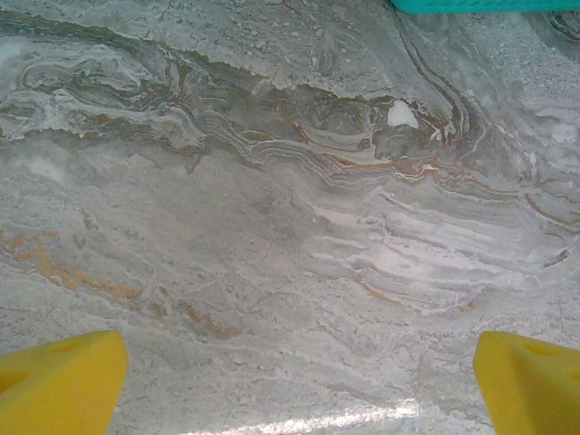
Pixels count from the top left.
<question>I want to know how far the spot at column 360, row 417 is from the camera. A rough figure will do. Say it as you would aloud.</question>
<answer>Twenty centimetres</answer>
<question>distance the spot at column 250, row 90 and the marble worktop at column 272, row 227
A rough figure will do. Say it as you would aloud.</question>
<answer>Eight centimetres</answer>
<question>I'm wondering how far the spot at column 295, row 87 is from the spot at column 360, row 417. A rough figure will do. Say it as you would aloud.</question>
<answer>Nineteen centimetres</answer>
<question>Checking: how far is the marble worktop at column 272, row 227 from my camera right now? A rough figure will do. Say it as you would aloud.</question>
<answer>Twenty centimetres</answer>
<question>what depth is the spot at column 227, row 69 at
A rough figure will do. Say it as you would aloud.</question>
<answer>Twenty centimetres</answer>
